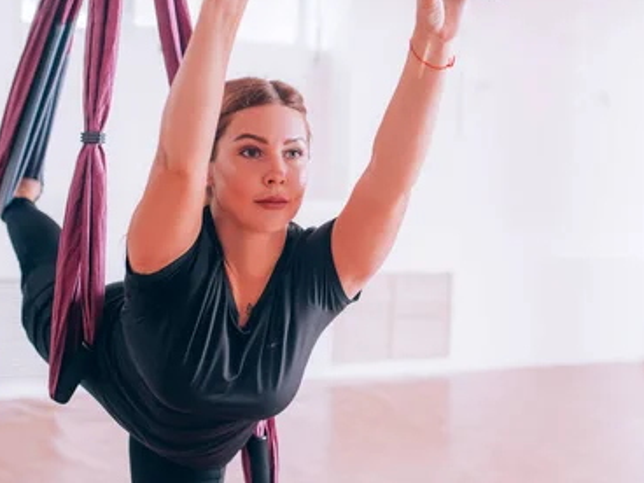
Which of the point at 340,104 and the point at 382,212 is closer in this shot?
the point at 382,212

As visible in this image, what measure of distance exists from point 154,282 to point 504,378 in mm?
4363

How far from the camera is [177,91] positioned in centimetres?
83

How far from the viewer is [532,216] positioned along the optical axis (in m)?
5.24

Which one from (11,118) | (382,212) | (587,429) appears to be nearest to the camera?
(382,212)

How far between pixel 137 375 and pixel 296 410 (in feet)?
10.9

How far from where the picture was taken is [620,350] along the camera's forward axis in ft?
18.5

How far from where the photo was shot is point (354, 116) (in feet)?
15.1

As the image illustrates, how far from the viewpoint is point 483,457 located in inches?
145

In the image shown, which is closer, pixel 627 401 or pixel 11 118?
pixel 11 118

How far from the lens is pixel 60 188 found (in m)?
4.01

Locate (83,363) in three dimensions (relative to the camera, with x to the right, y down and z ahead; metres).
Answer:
(-0.28, 0.14, 1.03)

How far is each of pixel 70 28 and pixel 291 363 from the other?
553mm

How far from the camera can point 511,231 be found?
204 inches

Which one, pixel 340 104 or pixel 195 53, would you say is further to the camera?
pixel 340 104

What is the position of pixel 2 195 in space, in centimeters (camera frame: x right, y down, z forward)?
(-46, -7, 124)

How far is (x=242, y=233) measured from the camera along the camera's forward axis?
3.32 ft

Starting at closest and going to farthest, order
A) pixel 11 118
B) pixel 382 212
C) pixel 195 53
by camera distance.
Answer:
pixel 195 53 < pixel 382 212 < pixel 11 118

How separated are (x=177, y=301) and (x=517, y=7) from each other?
452 centimetres

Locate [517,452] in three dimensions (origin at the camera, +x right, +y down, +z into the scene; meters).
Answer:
(0.84, 0.91, 3.78)

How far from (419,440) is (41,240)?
2.91 m

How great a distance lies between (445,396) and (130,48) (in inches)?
94.3

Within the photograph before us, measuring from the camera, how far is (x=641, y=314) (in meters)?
5.68
